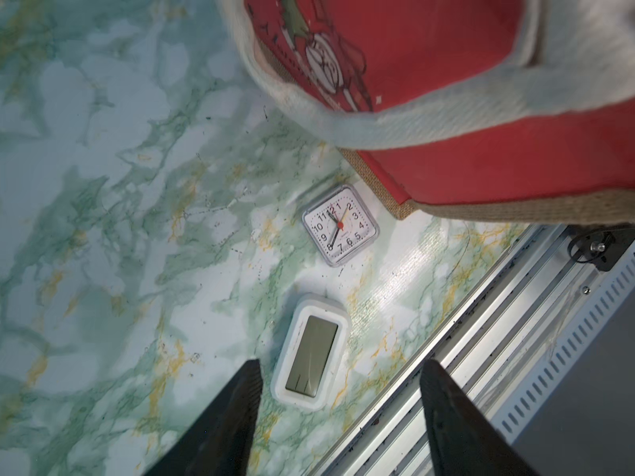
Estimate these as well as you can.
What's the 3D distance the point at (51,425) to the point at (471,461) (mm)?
340 millimetres or so.
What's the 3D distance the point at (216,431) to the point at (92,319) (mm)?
257 millimetres or so.
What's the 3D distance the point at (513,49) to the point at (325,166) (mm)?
213 millimetres or so.
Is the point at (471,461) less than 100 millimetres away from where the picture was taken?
Yep.
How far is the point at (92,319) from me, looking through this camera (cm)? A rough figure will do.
Depth: 25 centimetres.
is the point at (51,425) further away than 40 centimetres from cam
Nope.
